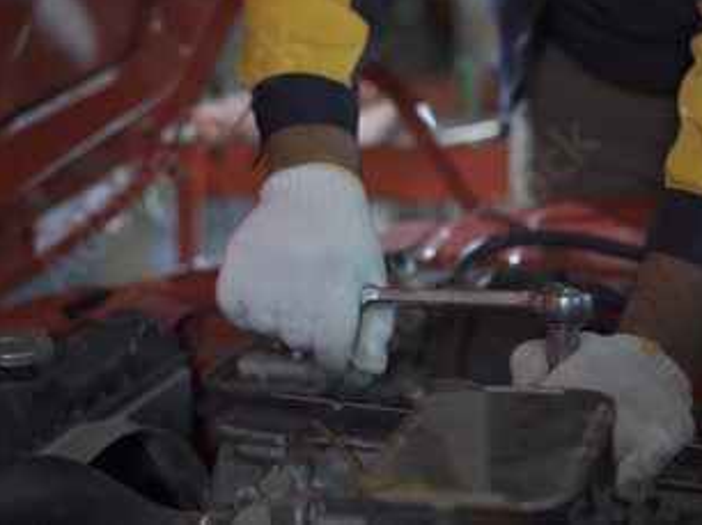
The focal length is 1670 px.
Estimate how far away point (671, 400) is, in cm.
119.3
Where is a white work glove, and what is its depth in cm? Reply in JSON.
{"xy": [308, 269], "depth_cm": 127.3}
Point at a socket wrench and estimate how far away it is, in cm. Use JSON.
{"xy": [496, 301], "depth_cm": 116.3}
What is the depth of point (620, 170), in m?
1.746
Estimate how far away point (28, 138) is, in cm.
163.8
